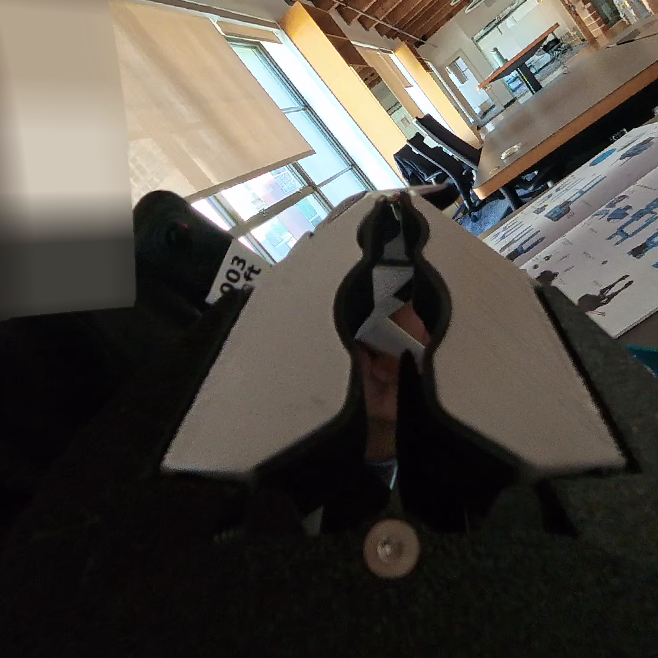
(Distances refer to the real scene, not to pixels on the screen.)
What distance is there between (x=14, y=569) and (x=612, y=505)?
0.230 feet

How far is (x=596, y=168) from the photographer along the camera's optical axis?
1.756ft

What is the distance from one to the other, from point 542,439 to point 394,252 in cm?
8.9

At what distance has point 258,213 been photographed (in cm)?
326.5

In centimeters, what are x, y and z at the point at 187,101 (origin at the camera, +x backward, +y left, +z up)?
(-291.0, 86.4, 145.2)

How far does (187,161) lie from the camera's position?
2.716m

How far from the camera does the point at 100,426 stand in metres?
0.078

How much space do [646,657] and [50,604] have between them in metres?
0.060

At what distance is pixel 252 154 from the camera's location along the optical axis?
3201 mm

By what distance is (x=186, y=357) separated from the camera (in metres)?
0.086

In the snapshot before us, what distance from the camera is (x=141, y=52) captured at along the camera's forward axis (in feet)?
9.053

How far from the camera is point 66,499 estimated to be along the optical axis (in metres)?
0.071

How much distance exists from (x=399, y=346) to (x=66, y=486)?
14.1 centimetres

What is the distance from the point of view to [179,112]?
281.1cm

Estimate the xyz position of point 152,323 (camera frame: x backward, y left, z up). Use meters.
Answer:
(-0.300, 0.100, 0.009)

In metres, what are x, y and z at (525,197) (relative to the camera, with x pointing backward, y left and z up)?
(-1.439, -0.652, 0.443)
